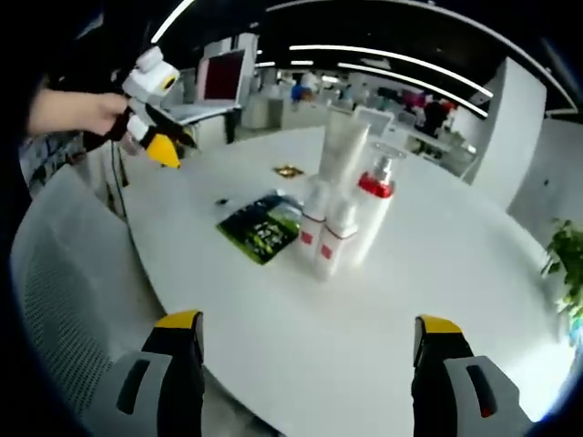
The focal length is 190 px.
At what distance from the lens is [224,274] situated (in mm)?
228

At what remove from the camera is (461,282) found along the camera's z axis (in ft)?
0.83

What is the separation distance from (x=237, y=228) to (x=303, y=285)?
0.14m

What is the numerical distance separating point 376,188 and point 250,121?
364.1 centimetres

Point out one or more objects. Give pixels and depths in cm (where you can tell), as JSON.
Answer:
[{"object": "pack", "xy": [261, 228], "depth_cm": 29.6}, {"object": "tall white tube", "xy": [342, 146], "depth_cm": 18.9}, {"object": "grey mesh chair", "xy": [64, 273]}, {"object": "red collar", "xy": [374, 186], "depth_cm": 18.5}, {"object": "white round table", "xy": [437, 273], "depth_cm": 26.5}]

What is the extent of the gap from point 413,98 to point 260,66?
11.351ft

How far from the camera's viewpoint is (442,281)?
0.25m

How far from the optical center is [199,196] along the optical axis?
0.35 m

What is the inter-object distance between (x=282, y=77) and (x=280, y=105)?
1.31 meters

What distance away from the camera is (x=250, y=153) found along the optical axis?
1.802ft

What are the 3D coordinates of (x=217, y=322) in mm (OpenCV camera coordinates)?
(-95, 104, 179)

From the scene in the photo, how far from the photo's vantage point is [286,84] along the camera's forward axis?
7.818 feet

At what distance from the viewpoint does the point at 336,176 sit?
0.20m

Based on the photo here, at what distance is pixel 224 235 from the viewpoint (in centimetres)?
27.9

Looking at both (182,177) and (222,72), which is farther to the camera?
(222,72)

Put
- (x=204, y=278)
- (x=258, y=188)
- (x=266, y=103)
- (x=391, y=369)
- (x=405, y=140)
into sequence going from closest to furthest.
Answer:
(x=391, y=369) → (x=204, y=278) → (x=258, y=188) → (x=405, y=140) → (x=266, y=103)

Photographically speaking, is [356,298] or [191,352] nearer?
[191,352]

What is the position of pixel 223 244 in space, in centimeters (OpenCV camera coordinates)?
(-11.7, 2.3, 26.6)
